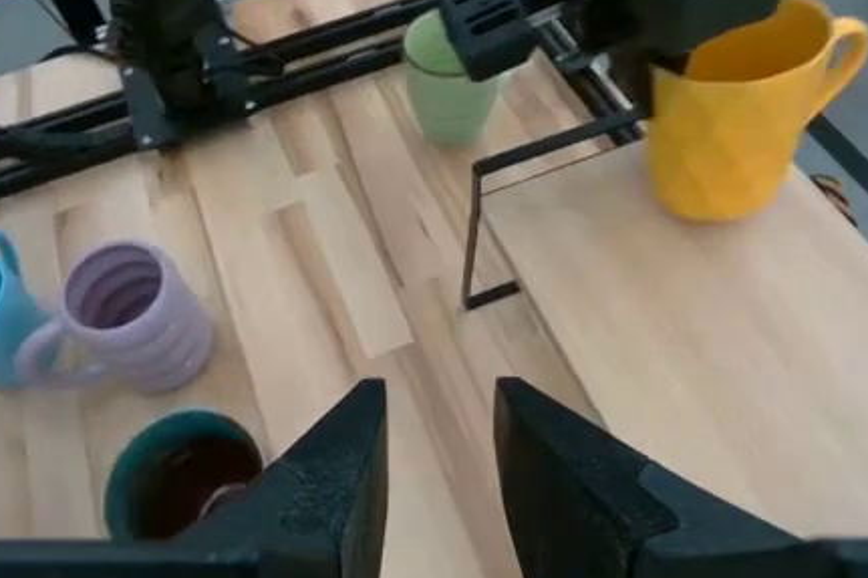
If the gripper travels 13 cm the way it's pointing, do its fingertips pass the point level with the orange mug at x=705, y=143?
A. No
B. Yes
A

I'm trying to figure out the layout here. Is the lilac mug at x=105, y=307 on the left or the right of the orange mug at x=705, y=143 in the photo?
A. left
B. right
A

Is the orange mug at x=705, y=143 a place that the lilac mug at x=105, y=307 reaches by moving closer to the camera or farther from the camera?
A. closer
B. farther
A

